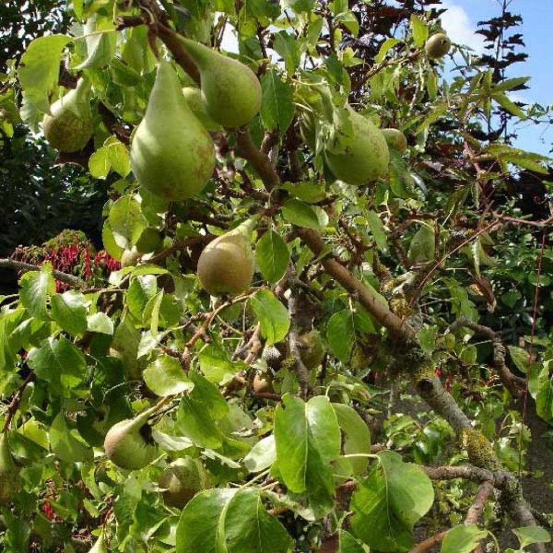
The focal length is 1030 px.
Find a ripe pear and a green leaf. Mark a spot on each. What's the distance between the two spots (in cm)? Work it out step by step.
Ripe pear: at (171, 142), depth ≈ 77.5 cm
Green leaf: at (306, 444), depth ≈ 70.8 cm
Difference in the image plane ≈ 23.9 cm
Depth difference = 77.5 - 70.8 = 6.7 cm
Straight-line distance = √(difference in the image plane² + depth difference²) = √(23.9² + 6.7²) = 24.8 cm
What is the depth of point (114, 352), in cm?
95.5
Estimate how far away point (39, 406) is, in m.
0.988
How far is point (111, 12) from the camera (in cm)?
80.0
